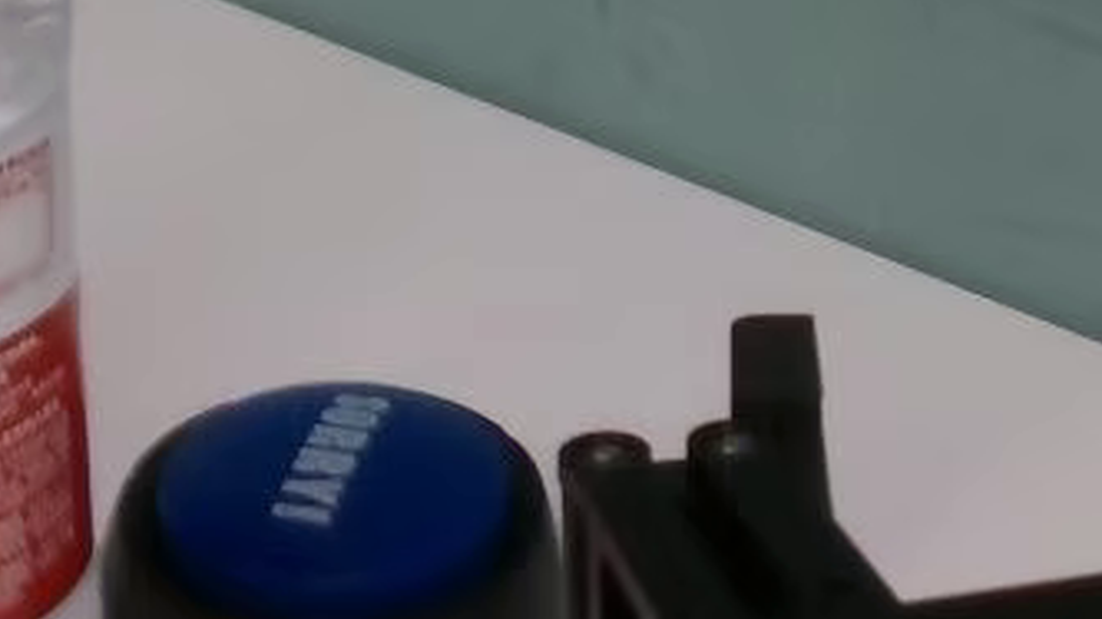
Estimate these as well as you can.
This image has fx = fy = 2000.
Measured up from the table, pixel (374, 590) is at thirty-five millimetres.
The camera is two hundred fifty-seven millimetres above the table.
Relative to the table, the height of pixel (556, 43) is twenty-six millimetres.
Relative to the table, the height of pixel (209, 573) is thirty-four millimetres.
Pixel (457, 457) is thirty-seven millimetres above the table.
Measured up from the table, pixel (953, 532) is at zero millimetres.
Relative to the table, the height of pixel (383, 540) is thirty-seven millimetres.
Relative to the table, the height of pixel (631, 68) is twenty-six millimetres.
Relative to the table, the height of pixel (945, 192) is twenty-four millimetres.
